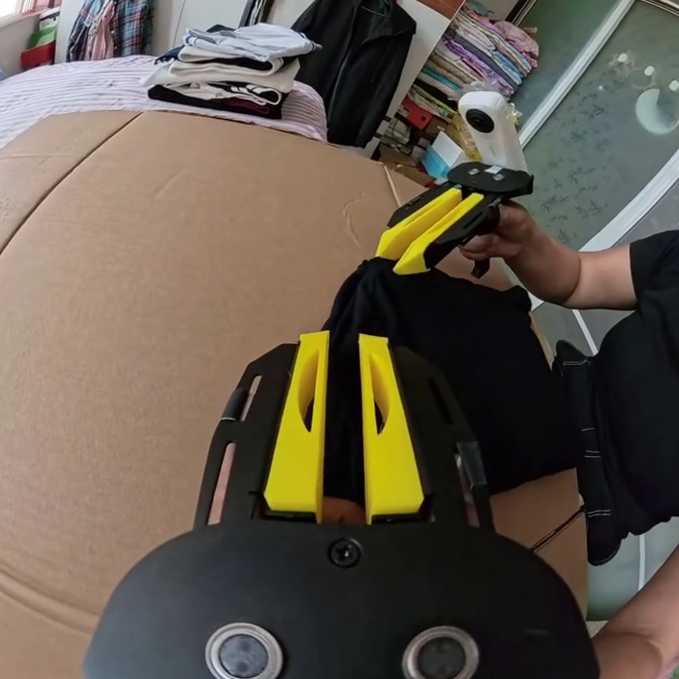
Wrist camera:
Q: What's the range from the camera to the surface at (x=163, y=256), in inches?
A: It's 10.6 in away.
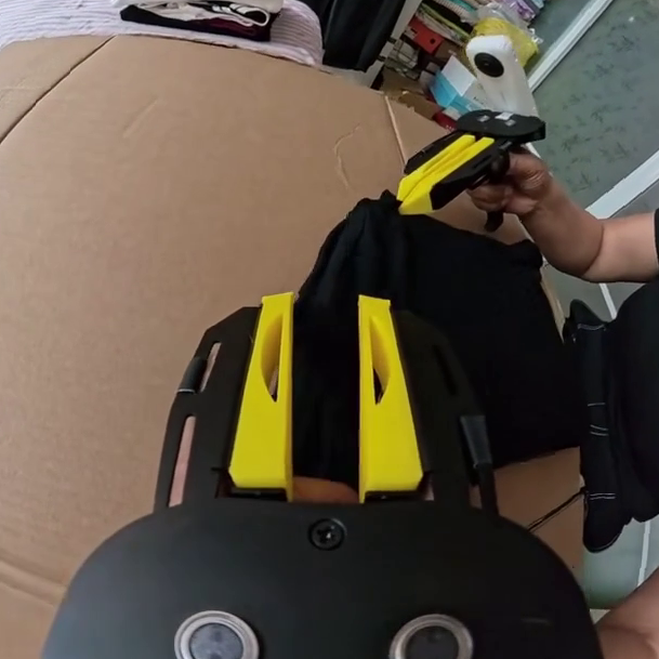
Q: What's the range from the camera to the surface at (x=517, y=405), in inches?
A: It's 11.6 in away.
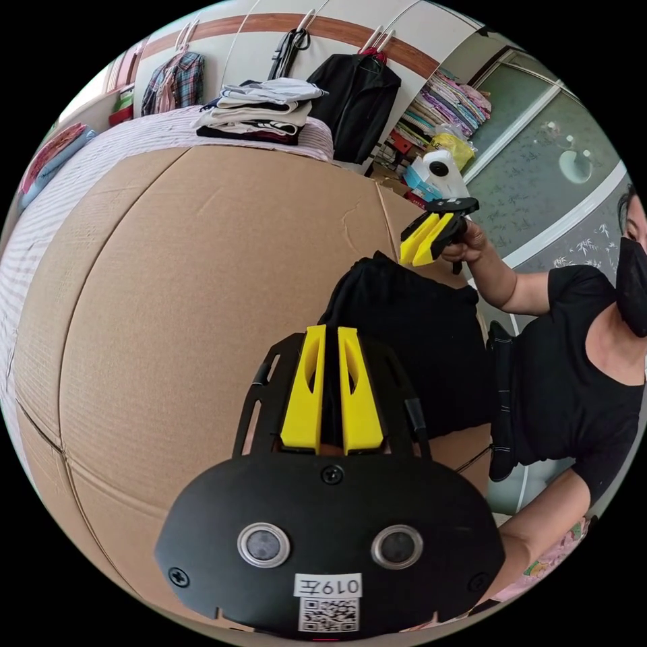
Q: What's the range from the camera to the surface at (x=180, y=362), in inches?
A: It's 7.5 in away.
